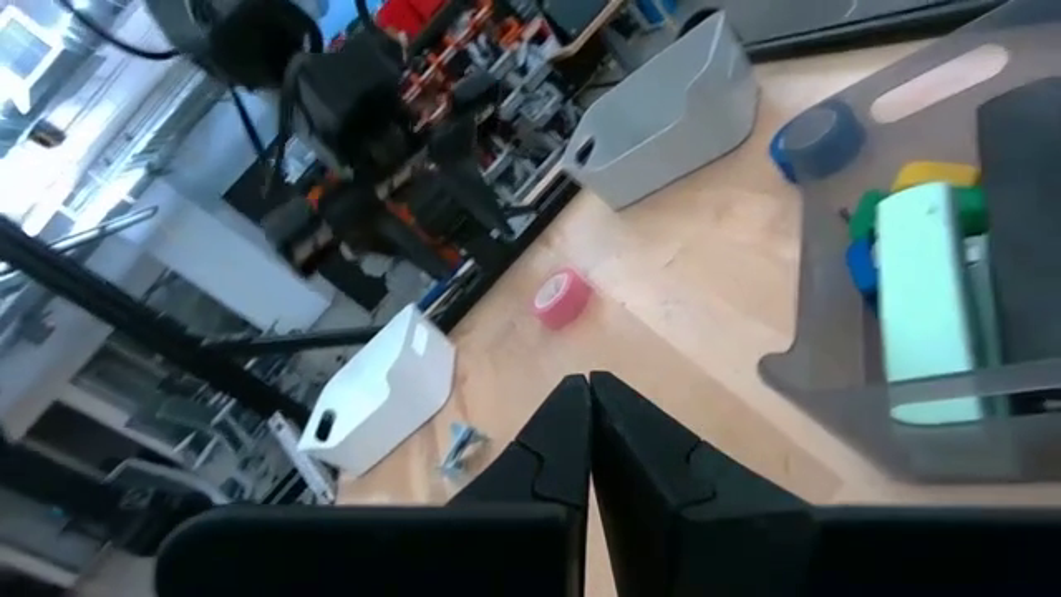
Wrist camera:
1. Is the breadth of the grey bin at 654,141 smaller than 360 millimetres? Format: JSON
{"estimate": true}
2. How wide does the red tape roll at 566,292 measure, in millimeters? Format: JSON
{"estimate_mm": 59}
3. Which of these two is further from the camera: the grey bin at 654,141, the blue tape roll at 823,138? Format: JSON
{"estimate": "grey bin"}
